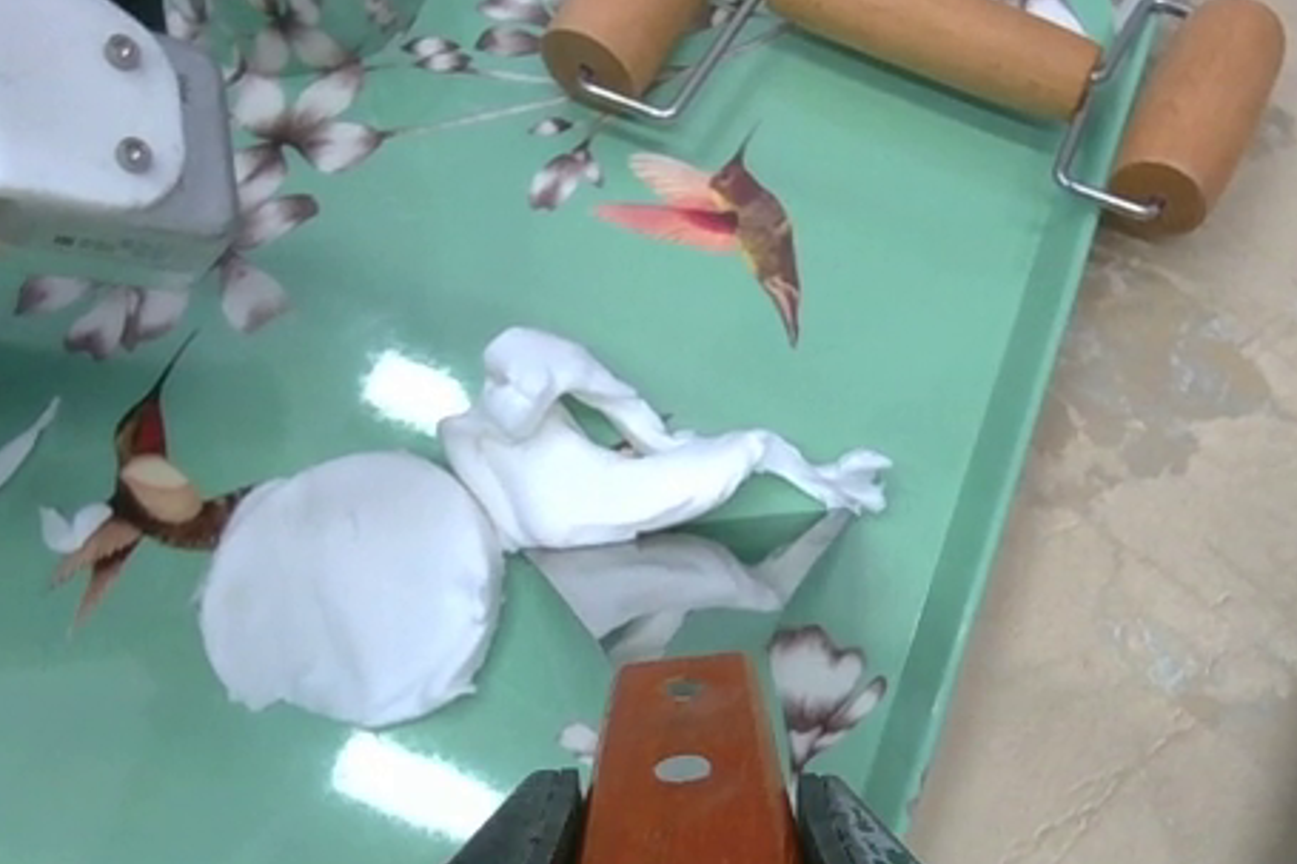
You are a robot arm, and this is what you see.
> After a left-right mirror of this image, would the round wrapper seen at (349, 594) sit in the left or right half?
right
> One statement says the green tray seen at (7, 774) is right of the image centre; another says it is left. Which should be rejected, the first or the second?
the first
